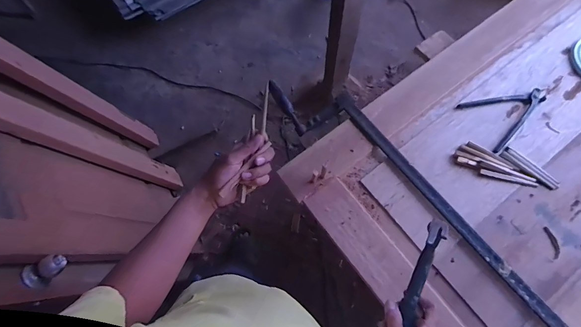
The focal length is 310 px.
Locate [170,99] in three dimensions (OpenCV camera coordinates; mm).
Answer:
(-767, -413, 1999)

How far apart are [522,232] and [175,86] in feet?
6.288

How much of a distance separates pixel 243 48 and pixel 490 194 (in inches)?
65.03

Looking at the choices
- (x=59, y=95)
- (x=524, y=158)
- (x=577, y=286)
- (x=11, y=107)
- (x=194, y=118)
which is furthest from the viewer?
(x=194, y=118)

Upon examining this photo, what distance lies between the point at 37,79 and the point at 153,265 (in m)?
1.159

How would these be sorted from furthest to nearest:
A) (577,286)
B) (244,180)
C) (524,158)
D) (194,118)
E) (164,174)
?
(194,118)
(164,174)
(524,158)
(577,286)
(244,180)

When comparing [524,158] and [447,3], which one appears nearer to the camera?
[524,158]

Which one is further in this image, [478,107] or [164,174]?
[164,174]

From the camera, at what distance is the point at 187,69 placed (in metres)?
1.965

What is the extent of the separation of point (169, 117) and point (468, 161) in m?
1.706

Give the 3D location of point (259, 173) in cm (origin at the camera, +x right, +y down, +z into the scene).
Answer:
(-5.4, 1.8, 53.6)

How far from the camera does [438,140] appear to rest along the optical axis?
0.760m

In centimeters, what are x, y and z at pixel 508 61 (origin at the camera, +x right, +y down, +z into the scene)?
(58.7, -27.6, 83.6)

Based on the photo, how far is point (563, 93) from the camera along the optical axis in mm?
795

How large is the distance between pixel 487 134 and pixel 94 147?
140.6 centimetres

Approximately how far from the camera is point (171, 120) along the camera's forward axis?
75.47 inches

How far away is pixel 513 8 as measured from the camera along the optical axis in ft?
2.920

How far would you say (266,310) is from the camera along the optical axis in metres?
0.426

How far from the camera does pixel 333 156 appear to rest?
756mm

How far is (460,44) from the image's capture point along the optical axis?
0.850 metres

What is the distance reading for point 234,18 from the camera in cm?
212.3

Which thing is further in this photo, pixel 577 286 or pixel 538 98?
pixel 538 98

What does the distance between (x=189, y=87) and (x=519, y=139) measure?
1.771m
